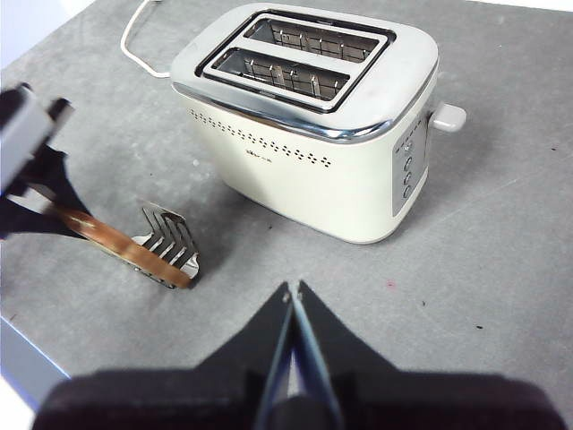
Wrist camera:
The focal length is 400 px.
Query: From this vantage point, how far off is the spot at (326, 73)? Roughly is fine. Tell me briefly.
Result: It's about 36cm away.
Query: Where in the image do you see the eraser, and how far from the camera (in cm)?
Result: There isn't an eraser in this view.
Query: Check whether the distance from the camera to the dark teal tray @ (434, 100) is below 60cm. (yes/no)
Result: I can't find the dark teal tray in this picture.
